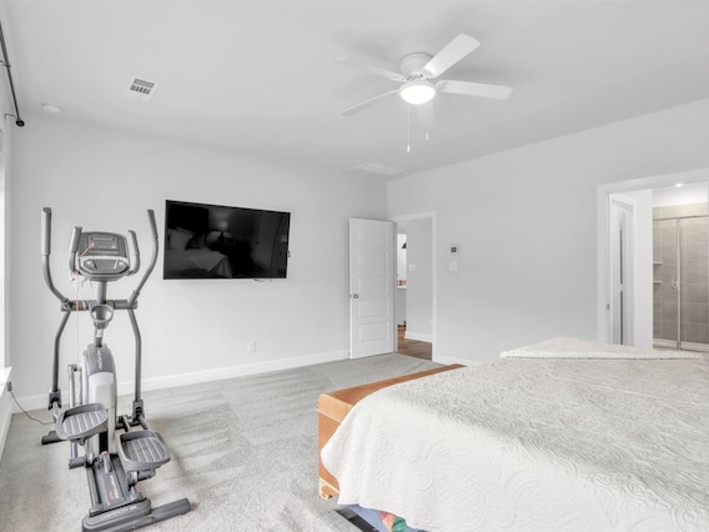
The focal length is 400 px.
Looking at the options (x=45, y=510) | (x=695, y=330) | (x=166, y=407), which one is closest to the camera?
(x=45, y=510)

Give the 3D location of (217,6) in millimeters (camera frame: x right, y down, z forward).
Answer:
(-713, -1353, 2103)

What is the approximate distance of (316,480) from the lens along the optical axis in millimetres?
2360

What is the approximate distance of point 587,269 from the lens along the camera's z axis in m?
3.88

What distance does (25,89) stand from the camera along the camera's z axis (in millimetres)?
3076

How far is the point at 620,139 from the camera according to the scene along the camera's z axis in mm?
3634

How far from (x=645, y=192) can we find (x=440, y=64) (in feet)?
13.8

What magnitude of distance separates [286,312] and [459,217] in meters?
2.51

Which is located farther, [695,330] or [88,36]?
[695,330]

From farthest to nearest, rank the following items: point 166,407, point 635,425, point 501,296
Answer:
point 501,296
point 166,407
point 635,425

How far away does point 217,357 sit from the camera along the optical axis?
4.52 m

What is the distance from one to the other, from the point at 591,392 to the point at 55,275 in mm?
4249

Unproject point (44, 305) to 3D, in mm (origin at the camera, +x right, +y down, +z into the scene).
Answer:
(-2763, 351, 3609)

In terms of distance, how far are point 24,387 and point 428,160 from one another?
472 cm

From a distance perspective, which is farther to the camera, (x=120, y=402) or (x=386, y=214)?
(x=386, y=214)

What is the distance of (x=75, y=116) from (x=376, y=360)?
4.28 metres

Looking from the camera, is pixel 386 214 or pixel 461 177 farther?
pixel 386 214

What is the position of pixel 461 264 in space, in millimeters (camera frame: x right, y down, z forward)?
(1355, -23, 5057)

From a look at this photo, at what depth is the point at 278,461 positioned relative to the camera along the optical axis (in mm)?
2598

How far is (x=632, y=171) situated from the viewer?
3581mm

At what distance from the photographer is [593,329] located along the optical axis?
3806 millimetres

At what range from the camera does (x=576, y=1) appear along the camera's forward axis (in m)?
2.03

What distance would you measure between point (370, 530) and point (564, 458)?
3.90 feet
